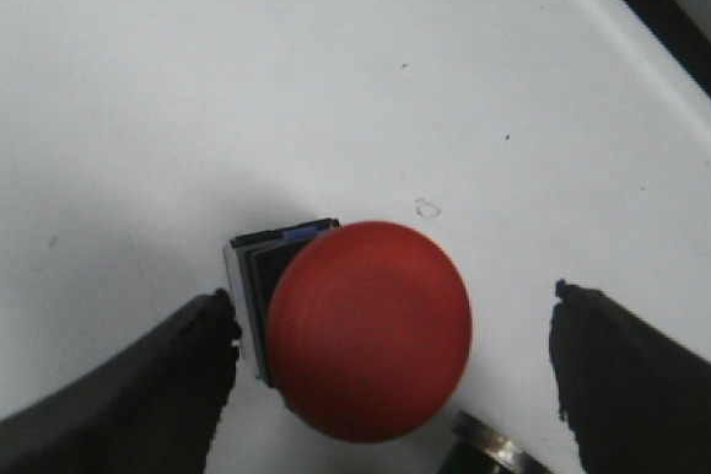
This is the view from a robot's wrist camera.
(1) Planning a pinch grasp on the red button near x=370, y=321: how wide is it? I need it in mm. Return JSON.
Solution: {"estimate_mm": 38}
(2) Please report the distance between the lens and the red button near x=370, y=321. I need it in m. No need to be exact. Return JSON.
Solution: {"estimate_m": 0.11}
